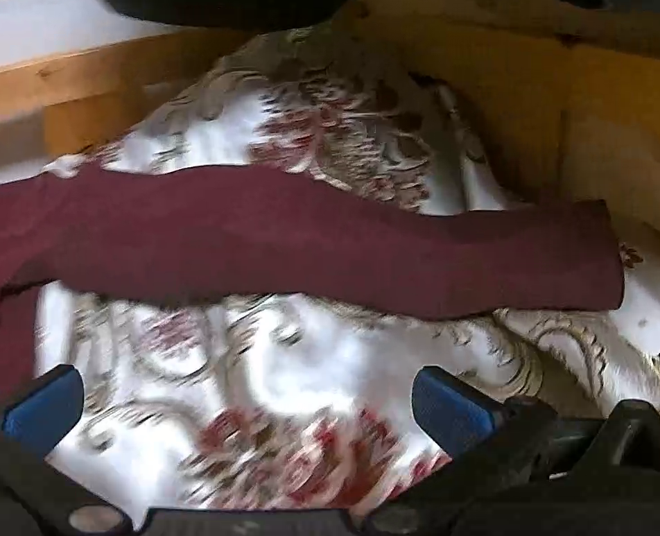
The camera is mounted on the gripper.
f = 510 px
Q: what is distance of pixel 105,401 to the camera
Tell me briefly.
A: From the viewpoint of this photo, pixel 105,401 is 28.4 centimeters away.
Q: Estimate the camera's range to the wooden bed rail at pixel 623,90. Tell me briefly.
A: The camera is separated from the wooden bed rail at pixel 623,90 by 29.3 centimeters.
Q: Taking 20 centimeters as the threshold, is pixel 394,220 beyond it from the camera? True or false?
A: true
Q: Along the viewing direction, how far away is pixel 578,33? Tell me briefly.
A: Seen from the camera, pixel 578,33 lies at a depth of 31.1 centimeters.
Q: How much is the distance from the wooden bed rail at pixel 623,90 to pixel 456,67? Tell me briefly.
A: The straight-line distance between the wooden bed rail at pixel 623,90 and pixel 456,67 is 16.7 centimeters.
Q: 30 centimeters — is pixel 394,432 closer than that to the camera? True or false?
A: true
